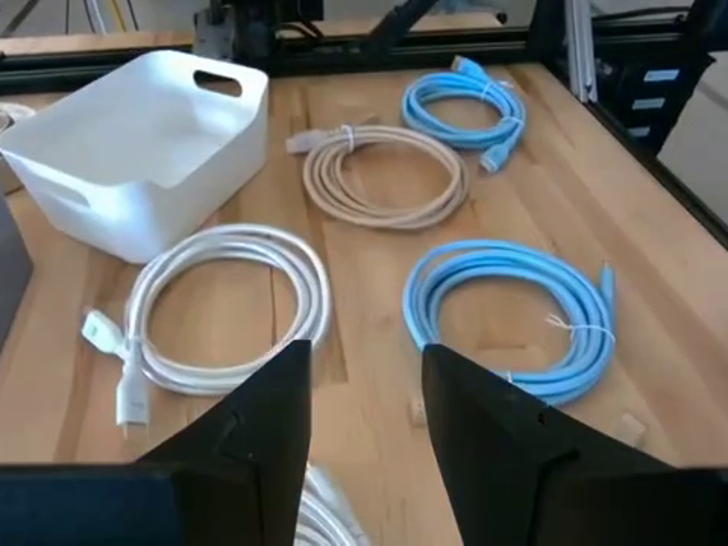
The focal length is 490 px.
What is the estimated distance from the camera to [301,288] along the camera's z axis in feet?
1.14

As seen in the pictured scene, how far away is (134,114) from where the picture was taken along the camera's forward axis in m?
0.46

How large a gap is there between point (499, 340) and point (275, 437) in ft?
0.95

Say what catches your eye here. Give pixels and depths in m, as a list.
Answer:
- light blue coil [510,317]: 0.350 m

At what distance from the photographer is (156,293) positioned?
1.114 ft

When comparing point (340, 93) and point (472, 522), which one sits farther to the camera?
point (340, 93)

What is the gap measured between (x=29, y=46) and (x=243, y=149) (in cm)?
43.9

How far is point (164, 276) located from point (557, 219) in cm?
32.0

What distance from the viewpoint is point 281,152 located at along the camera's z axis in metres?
0.49

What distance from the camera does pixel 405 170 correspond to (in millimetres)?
473

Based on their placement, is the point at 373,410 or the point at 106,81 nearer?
the point at 373,410

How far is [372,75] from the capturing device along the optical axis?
1.985 ft

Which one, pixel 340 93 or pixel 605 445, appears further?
pixel 340 93

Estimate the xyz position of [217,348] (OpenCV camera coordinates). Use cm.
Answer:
(-9.8, 5.0, 32.1)

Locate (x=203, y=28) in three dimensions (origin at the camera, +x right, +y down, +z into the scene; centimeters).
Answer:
(-18.9, -28.9, 56.5)

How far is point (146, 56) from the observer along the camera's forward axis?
0.45m

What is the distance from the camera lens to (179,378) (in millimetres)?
287

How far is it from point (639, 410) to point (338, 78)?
47.4cm
